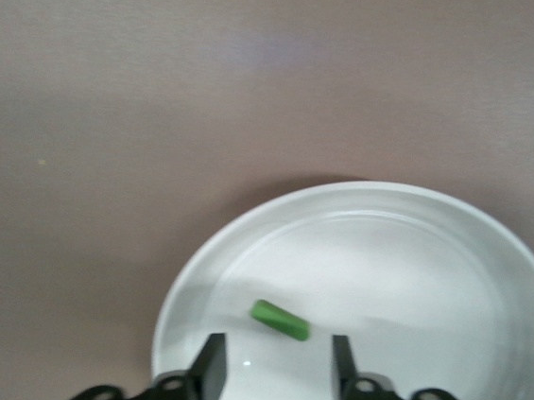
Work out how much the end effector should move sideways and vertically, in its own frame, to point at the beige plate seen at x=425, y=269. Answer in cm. right by 7.2 and up by 3.4
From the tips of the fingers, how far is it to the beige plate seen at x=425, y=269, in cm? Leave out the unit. 8.3
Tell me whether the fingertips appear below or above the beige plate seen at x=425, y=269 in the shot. below
